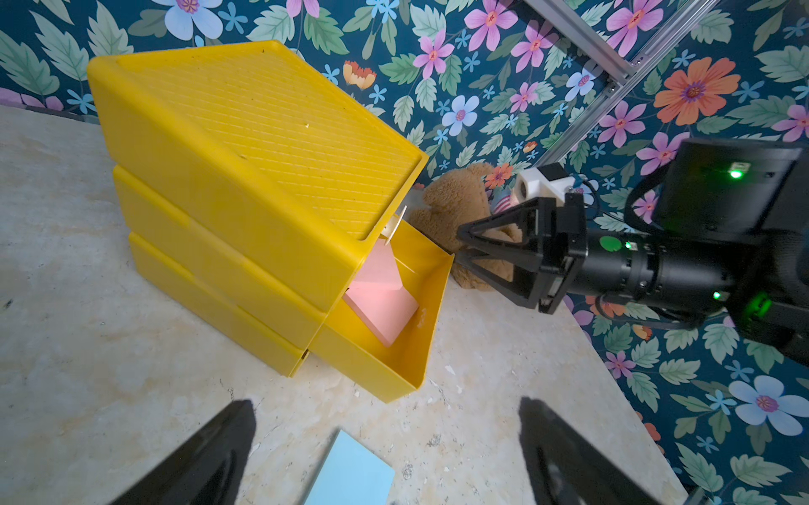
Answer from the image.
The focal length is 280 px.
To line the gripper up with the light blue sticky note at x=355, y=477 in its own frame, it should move 37 millimetres left and 243 millimetres down.
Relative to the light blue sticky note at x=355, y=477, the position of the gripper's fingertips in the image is higher.
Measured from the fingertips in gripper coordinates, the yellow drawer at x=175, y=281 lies 218 millimetres left, 63 millimetres down and 181 millimetres forward.
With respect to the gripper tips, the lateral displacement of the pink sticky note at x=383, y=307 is 9 millimetres left.
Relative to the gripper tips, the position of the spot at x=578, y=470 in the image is lower.
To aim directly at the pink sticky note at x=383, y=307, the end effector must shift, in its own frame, down.
